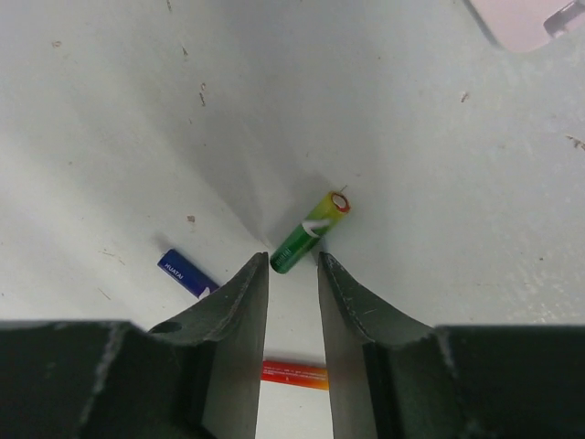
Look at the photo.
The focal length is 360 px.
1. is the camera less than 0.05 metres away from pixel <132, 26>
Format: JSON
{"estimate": false}
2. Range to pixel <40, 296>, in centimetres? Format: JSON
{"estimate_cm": 25.3}
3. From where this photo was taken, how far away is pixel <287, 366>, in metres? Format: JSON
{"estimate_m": 0.193}
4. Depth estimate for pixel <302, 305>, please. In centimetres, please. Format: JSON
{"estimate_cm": 16.9}
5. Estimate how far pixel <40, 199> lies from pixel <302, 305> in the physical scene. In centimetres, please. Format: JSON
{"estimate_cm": 15.5}
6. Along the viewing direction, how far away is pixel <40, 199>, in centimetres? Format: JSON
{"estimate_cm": 19.5}
